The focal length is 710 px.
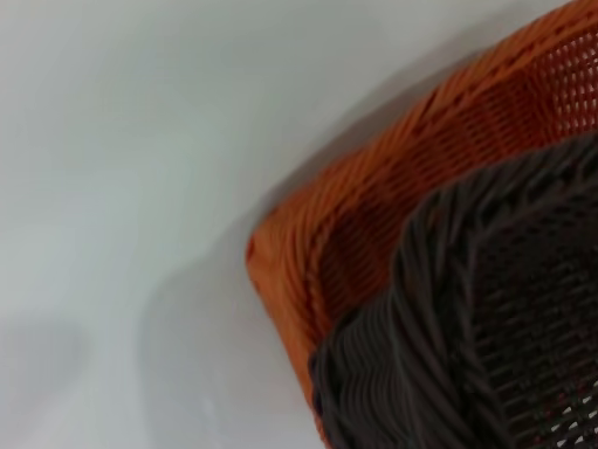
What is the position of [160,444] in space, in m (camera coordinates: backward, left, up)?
(-0.336, 0.065, -0.104)

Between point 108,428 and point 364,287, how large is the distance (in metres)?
0.143

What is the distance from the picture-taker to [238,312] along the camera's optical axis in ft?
1.152

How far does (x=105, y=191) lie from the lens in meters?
0.302

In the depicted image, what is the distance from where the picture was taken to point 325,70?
0.360 metres

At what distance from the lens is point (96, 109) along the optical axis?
0.295 m

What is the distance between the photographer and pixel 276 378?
0.371 m

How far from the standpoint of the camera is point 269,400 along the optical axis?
1.216ft

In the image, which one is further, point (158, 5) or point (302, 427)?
point (302, 427)

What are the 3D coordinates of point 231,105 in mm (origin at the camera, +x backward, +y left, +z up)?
(-331, 32, 55)

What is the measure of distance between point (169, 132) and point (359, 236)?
113 millimetres

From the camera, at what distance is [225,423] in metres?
0.356

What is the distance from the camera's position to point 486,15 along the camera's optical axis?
424mm

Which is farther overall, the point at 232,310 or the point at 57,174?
the point at 232,310

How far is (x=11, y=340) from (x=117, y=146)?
89mm

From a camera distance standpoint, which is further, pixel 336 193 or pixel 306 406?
pixel 306 406

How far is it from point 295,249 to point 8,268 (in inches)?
4.61

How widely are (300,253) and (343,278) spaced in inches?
4.45

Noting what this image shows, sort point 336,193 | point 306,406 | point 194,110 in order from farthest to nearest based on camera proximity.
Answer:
point 306,406 → point 194,110 → point 336,193

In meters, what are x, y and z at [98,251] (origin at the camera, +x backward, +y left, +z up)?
(-0.304, 0.085, -0.012)

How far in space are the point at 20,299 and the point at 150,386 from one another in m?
0.074

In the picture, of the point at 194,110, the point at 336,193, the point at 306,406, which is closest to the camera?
the point at 336,193

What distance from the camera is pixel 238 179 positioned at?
1.113 feet
